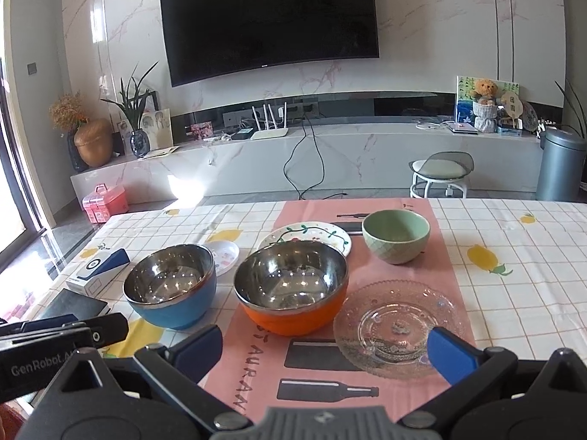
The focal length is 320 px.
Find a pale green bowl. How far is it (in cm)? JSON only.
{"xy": [396, 227], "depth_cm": 46.9}
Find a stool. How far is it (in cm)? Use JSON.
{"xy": [446, 167], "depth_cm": 122.5}
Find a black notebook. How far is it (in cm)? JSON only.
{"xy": [69, 302], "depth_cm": 37.6}
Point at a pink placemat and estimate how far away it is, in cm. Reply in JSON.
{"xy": [249, 374], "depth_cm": 30.9}
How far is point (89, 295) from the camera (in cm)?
41.6
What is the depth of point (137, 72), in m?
1.53
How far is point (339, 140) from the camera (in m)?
1.49
